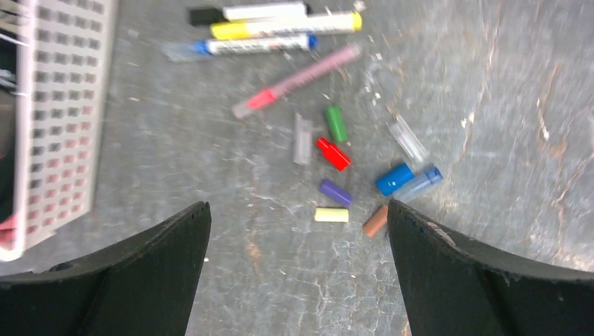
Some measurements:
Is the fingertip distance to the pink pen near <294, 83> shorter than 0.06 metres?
No

